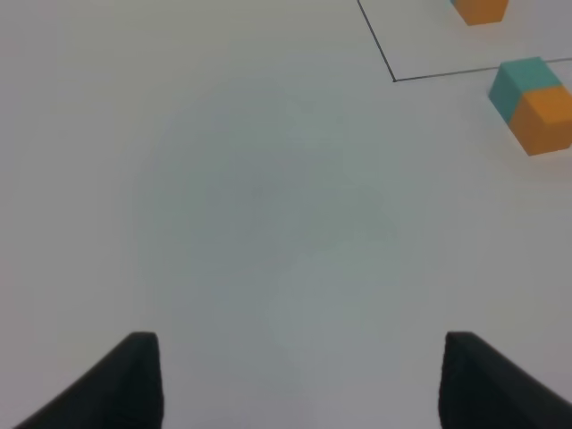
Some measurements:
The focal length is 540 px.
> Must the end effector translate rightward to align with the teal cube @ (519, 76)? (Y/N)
Y
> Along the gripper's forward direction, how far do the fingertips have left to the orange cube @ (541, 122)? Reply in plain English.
Approximately 0.349 meters.
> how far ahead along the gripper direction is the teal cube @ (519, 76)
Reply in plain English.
0.396 meters or so.
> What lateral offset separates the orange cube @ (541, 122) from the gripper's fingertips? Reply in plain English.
0.208 meters to the right, roughly.
